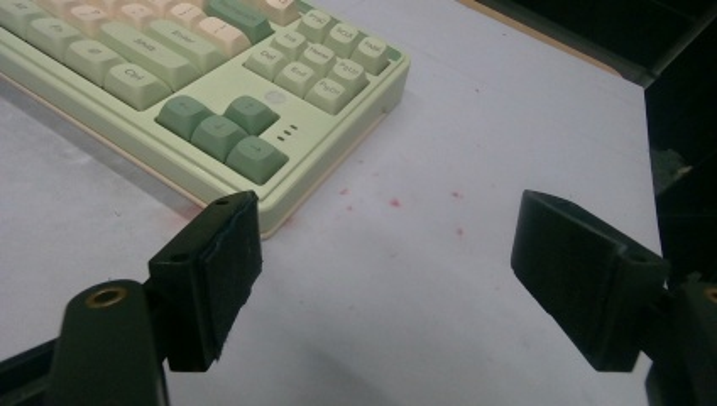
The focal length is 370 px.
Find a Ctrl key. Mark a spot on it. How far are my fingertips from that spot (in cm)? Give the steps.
Where the fingertips would meet: pixel (386, 224), depth ~ 11.2 cm
Ctrl key: pixel (132, 85), depth ~ 15.7 cm
Ahead = object depth - fingertip depth = 15.7 - 11.2 = 4.5 cm
Right of the fingertips ~ -10.6 cm
Down from the fingertips ~ -5.7 cm
Total distance = sqrt(ahead**2 + right**2 + down**2) = sqrt(4.5**2 + (-10.6)**2 + (-5.7)**2) = 12.8 cm
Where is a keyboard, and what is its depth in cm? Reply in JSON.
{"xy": [235, 90], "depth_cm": 18.0}
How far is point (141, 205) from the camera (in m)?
0.15
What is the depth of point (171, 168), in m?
0.15
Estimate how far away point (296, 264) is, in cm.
15.6
